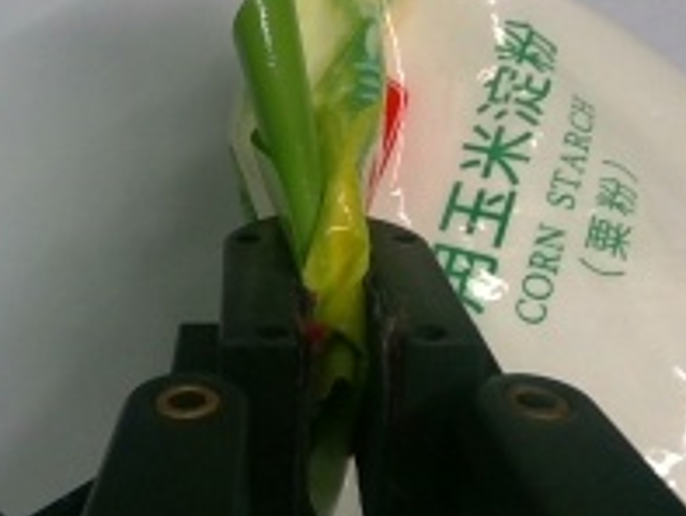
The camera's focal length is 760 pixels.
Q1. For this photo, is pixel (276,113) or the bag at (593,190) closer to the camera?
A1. Going with pixel (276,113).

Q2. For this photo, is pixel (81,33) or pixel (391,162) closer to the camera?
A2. Going with pixel (391,162).

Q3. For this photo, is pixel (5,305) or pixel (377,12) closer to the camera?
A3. Going with pixel (377,12).

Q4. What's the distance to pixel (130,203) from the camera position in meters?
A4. 0.174 m.

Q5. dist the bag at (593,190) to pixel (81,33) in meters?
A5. Straight line: 0.141 m.

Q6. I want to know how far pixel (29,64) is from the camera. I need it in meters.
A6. Approximately 0.189 m.

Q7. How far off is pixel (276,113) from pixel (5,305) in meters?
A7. Around 0.089 m.

